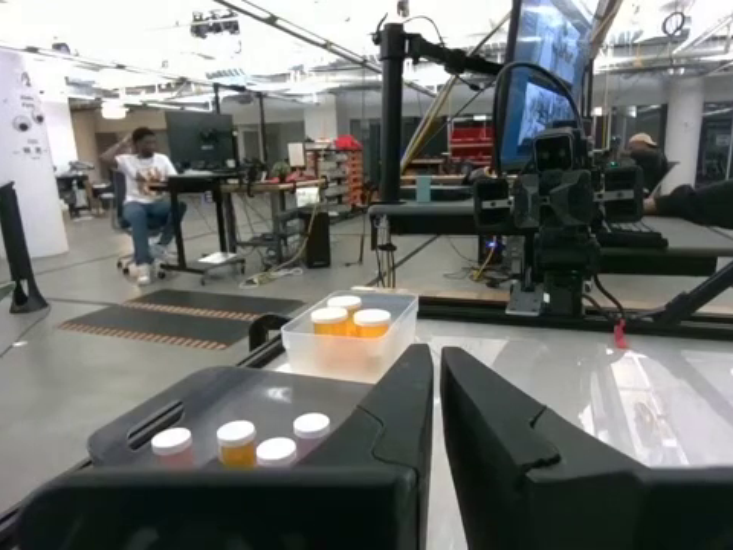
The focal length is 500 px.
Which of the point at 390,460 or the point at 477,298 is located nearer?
the point at 390,460

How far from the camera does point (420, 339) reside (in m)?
0.558

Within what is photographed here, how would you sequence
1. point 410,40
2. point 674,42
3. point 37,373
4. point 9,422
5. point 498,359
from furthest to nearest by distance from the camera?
point 674,42
point 37,373
point 9,422
point 410,40
point 498,359

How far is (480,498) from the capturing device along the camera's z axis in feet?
0.242

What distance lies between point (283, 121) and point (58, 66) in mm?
2049

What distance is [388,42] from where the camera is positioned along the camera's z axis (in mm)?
881

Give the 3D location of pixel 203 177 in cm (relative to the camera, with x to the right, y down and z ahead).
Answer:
(-116.9, -70.0, 363.9)

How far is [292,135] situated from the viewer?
15.511ft

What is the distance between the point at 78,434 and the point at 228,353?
727 millimetres

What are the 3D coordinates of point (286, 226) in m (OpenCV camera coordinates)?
(-0.622, -0.377, 3.927)

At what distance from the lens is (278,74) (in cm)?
452.1

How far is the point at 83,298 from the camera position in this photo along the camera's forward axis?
3556mm

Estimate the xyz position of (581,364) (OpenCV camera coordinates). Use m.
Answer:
(0.210, 0.087, 0.470)

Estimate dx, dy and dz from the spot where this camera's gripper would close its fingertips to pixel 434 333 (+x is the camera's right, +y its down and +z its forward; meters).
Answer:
(0.063, 0.048, 0.458)

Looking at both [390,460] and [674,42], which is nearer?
[390,460]

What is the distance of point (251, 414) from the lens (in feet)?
1.437

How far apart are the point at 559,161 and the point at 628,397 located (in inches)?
10.17

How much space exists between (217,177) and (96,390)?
1868mm

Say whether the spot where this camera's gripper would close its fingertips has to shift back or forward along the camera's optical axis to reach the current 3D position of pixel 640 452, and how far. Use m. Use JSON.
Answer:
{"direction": "forward", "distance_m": 0.236}

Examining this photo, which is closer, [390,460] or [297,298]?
[390,460]

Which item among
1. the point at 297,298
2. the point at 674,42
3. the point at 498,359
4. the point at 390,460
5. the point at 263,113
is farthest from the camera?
the point at 263,113

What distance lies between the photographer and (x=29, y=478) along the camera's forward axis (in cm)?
175.5

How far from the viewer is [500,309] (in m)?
0.630

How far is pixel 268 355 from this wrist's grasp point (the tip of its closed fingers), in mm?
471

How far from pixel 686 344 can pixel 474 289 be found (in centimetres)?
27.5

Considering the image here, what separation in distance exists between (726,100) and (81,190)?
5808 mm

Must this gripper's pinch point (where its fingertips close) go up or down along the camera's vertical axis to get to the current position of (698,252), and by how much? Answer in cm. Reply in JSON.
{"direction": "up", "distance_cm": 5.1}
